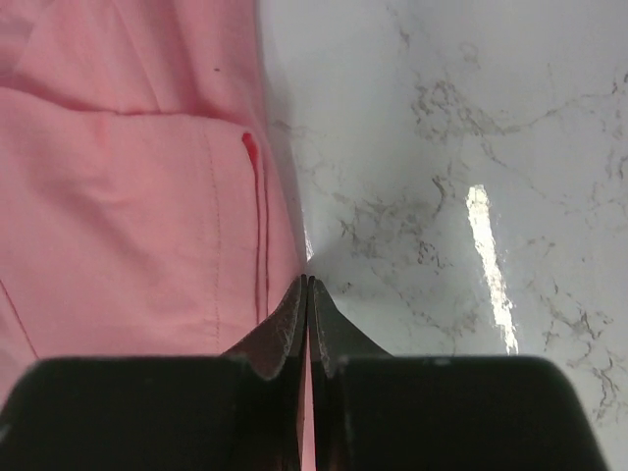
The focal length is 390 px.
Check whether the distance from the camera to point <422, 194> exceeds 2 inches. Yes
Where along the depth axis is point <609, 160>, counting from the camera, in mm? About 114 millimeters
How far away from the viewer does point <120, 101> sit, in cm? About 14.1 centimeters
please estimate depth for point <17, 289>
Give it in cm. About 18.7 centimeters
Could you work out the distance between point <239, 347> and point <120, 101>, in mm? About 109 millimeters
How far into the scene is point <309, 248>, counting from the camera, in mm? About 150 millimeters
